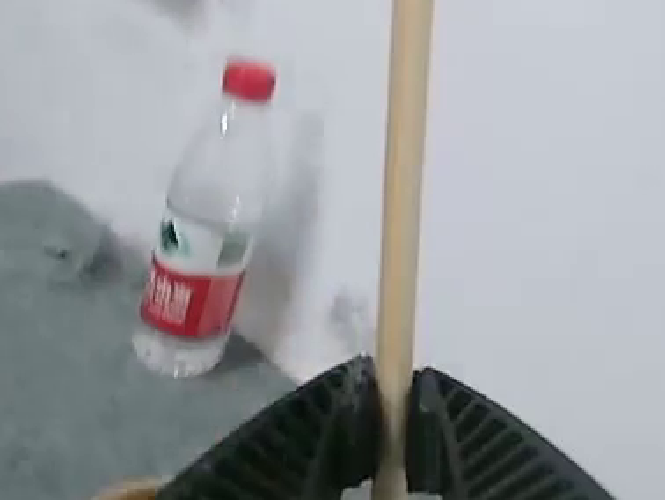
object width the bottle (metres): 0.058
